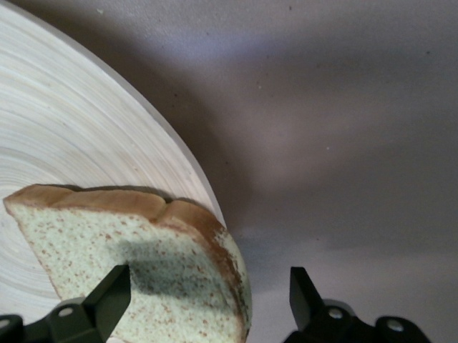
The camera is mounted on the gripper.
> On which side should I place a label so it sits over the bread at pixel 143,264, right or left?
left
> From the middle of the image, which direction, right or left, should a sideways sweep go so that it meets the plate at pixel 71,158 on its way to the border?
left
